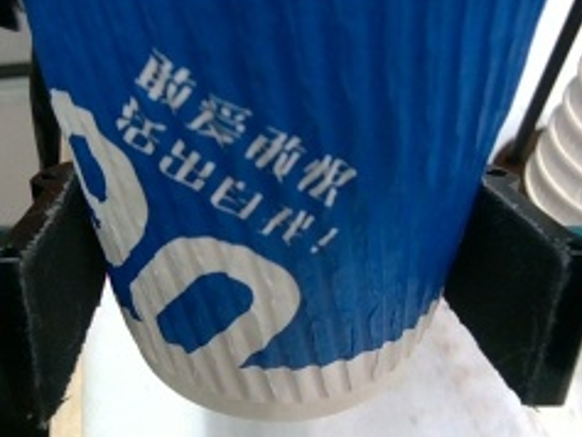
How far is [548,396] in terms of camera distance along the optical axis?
0.086 metres

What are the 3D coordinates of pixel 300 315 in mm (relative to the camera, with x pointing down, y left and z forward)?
(14, -1, 77)

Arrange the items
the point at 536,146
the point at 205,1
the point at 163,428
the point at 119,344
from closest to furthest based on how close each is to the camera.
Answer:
the point at 205,1 < the point at 163,428 < the point at 119,344 < the point at 536,146

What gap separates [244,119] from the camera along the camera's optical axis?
5.8 centimetres

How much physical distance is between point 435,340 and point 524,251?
14.6 cm

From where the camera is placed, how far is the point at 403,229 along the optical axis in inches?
2.89

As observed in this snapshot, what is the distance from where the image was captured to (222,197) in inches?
2.54

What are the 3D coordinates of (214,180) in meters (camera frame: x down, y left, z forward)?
(-0.005, 0.009, 0.063)

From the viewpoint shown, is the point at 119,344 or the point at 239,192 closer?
the point at 239,192

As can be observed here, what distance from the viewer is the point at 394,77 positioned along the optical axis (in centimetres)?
5.7

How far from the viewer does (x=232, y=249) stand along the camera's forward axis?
0.070 metres

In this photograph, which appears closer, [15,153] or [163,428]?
[163,428]

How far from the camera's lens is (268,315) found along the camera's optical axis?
77mm

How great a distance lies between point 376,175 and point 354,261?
0.014 meters

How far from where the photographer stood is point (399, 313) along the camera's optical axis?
8.5 cm

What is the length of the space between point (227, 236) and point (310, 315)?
0.018 meters

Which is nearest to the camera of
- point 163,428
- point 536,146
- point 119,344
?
point 163,428

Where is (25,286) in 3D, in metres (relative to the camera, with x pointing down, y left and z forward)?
(0.009, 0.037, 0.071)

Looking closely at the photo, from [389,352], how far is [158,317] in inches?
1.51

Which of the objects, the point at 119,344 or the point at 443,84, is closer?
the point at 443,84

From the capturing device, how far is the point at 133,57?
55 mm
